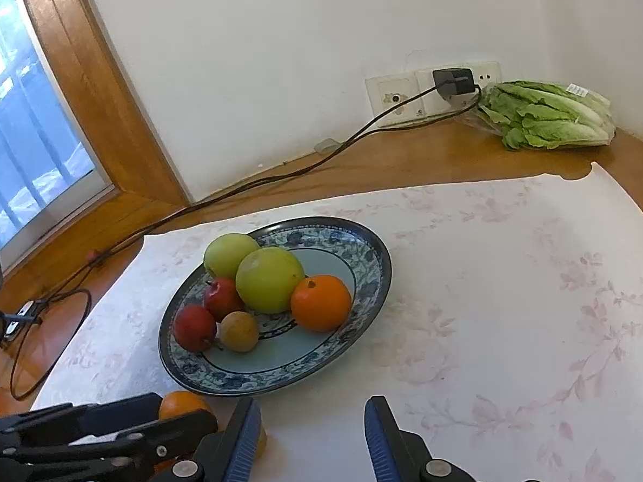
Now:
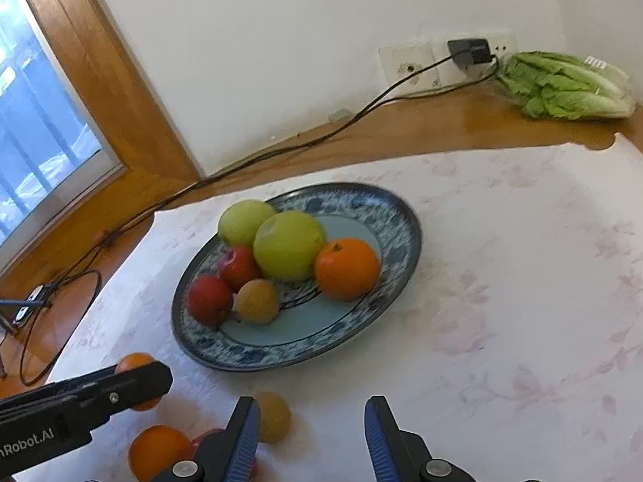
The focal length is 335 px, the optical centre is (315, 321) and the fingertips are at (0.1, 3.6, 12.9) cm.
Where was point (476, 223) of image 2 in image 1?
[446, 258]
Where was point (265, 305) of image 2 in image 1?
[245, 335]
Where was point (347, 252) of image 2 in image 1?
[321, 289]
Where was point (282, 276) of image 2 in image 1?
[261, 308]
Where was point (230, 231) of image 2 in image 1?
[214, 263]
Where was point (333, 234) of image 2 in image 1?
[309, 271]
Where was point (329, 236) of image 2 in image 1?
[305, 271]
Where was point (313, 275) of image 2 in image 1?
[289, 308]
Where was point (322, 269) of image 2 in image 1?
[298, 304]
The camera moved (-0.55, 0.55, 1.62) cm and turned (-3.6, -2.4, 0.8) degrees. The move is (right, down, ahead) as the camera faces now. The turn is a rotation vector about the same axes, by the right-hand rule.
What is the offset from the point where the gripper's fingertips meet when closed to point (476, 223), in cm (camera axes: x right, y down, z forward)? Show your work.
Same point in image 1: (446, 258)
Lens distortion: too large to triangulate
Depth ≈ 20.1 cm
Right of the camera ≈ 10.9 cm
Down from the camera ≈ -6.6 cm
Offset = (right, down, depth) - fingertips = (10.9, -6.6, 20.1) - (0.1, 3.6, 12.9) = (10.8, -10.2, 7.2) cm
Between the fingers? no
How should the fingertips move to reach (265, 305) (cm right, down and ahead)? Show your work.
Same point in image 1: (245, 335)
Lens distortion: small
Corrected for the turn = (245, 335) rotated by (3.6, 2.4, -0.8) degrees = (260, 315)
Parallax in y = 315 - 305 = 10 px
Pixels from centre = 315 - 321 = -6 px
Depth = (focal length · move down - pixels from centre · move ahead) / parallax = (335 · 0.55 - (-6) · 1.62) / 10 = (184.25 - (-9.72)) / 10 = 193.97 / 10 = 19.4 cm
Right of the camera = (x - centre x) · depth / focal length = (265 - 315) · 19.4 / 335 = -2.9 cm
Down from the camera = (y - centre y) · depth / focal length = (305 - 321) · 19.4 / 335 = -0.9 cm
Offset = (right, down, depth) - fingertips = (-2.9, -0.9, 19.4) - (0.1, 3.6, 12.9) = (-3.0, -4.5, 6.5) cm
Between the fingers? no
